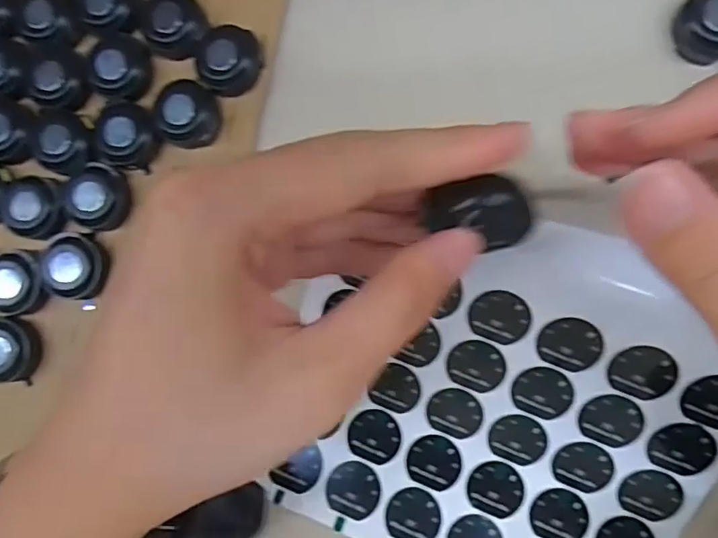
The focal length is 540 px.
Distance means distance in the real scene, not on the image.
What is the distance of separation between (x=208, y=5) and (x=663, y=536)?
12.19 inches

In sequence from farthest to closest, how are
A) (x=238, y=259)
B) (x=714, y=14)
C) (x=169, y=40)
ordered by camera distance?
1. (x=169, y=40)
2. (x=714, y=14)
3. (x=238, y=259)

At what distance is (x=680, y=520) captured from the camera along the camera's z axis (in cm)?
22.1

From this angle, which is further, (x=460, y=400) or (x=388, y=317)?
(x=460, y=400)

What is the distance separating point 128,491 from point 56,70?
210mm

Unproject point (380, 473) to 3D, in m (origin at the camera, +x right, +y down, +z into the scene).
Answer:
(0.009, 0.091, 0.241)

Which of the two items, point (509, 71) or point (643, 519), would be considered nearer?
point (643, 519)

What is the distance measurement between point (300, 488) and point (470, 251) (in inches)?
5.81

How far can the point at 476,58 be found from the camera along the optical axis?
0.872ft

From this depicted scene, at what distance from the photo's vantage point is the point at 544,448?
0.23 m

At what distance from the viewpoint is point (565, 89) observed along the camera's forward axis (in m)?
0.26

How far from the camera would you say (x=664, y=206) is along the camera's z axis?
0.13 m

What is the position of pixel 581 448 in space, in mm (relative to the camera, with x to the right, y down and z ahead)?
(92, 74, 224)

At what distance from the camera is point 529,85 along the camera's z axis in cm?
26.5

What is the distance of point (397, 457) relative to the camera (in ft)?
0.79

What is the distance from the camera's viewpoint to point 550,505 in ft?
0.76

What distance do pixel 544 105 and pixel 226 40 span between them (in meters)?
0.15

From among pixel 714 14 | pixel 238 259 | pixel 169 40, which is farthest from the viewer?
pixel 169 40

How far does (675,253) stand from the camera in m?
0.13

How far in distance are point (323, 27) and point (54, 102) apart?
132mm

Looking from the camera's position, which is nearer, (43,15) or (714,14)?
(714,14)

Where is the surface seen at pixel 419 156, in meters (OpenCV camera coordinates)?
(0.015, -0.027, 0.131)

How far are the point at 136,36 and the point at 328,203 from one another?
0.19m
